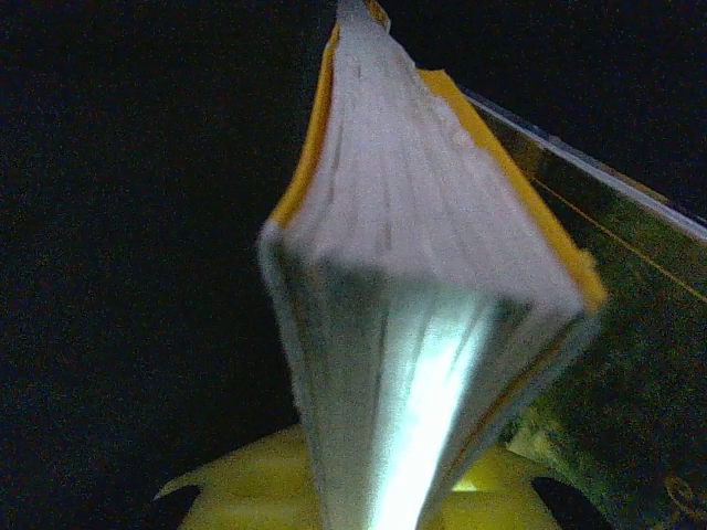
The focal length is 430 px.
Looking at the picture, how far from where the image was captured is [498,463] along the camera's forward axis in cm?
6.8

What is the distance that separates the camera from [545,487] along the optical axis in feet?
0.20

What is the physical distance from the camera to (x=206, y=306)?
15.6cm

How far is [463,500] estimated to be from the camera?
0.193 feet

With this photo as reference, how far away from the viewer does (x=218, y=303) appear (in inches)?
6.09

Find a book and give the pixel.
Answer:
(420,277)
